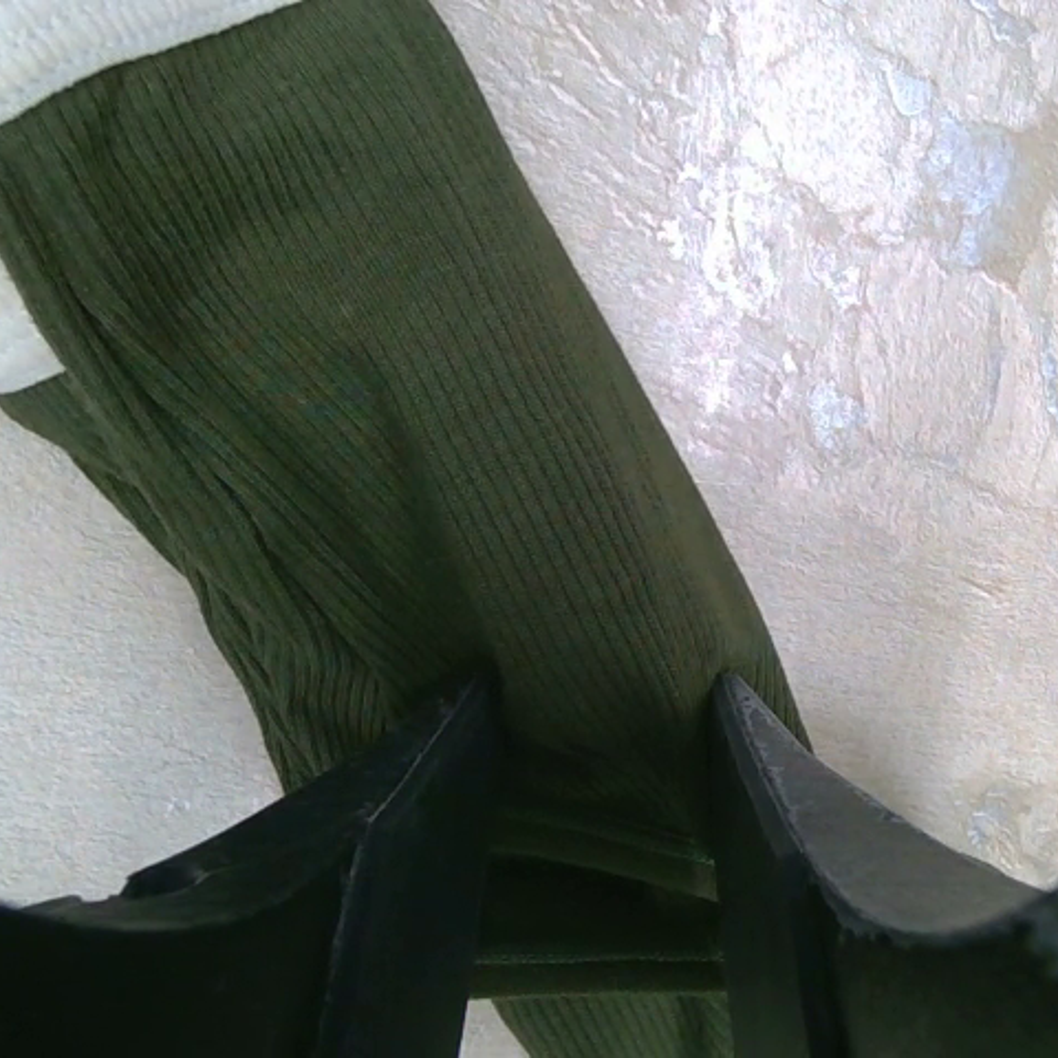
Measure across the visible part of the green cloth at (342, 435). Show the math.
Physical span ≈ 12.0 cm
Edges: (139, 62), (578, 867)
Span in pixels = √((578 - 139)² + (867 - 62)²) = 917 px
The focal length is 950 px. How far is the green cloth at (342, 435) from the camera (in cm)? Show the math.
Depth = focal length × physical span / span in pixels = 950 × 12.0 / 917 = 12.4 cm
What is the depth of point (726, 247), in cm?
15.1
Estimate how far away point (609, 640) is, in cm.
13.2
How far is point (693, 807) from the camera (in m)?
0.14
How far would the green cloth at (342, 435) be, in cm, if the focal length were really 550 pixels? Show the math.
Depth = focal length × physical span / span in pixels = 550 × 12.0 / 917 = 7.2 cm
